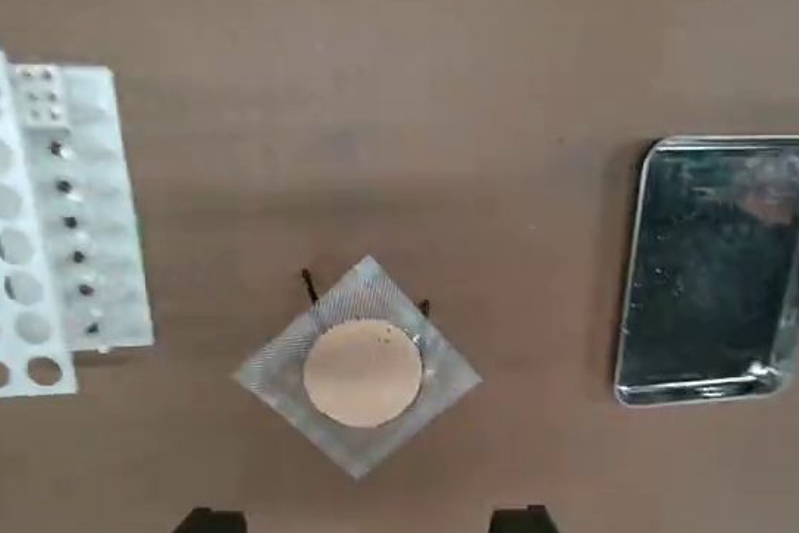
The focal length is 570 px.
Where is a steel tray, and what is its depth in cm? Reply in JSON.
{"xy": [727, 267], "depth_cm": 56.1}
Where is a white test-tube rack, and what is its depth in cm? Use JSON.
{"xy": [25, 218], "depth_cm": 35.8}
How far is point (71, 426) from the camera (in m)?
0.511
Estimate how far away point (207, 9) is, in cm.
41.5
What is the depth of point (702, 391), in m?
0.603
